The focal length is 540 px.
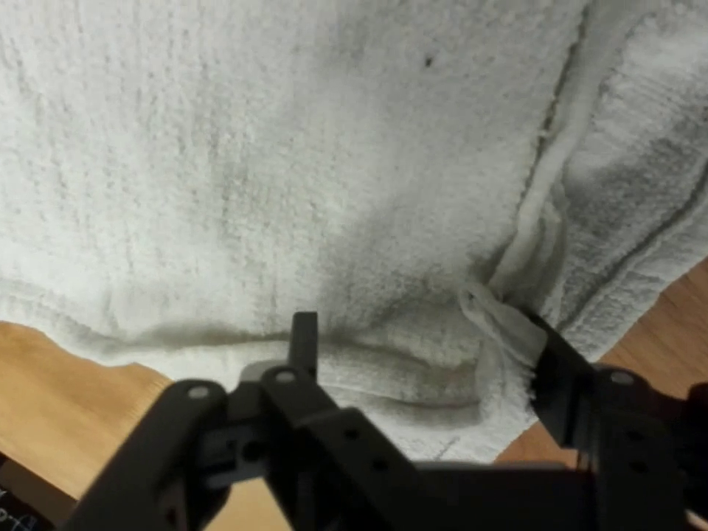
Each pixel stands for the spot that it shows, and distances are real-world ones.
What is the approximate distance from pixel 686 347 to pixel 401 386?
8.6 cm

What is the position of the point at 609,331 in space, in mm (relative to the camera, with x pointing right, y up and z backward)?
(75, -20, -165)

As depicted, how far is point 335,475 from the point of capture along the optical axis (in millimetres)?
87

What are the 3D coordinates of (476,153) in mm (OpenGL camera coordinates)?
(32, 29, -145)

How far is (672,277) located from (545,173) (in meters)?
0.047

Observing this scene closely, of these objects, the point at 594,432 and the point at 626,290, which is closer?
the point at 594,432

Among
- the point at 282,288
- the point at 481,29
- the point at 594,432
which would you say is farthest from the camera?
the point at 282,288

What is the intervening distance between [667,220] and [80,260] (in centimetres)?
18.7

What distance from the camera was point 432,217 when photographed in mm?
158

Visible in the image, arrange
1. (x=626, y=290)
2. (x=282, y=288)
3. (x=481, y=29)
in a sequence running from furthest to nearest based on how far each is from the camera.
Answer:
(x=282, y=288), (x=626, y=290), (x=481, y=29)

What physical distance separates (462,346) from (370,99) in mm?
85

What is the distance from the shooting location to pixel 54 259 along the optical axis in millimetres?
194

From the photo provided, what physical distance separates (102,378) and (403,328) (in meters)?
0.140

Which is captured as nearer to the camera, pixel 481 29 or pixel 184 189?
pixel 481 29

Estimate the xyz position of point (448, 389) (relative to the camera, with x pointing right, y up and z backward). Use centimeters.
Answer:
(3.1, -4.1, -18.2)

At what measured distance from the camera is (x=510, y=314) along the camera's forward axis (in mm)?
159

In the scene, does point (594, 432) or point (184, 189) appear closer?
point (594, 432)

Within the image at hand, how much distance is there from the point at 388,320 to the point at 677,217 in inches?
3.37

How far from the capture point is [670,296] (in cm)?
16.0

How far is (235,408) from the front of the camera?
0.117m

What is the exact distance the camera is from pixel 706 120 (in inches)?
5.22

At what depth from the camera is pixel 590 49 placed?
0.420ft

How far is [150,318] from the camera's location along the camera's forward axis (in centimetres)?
20.1
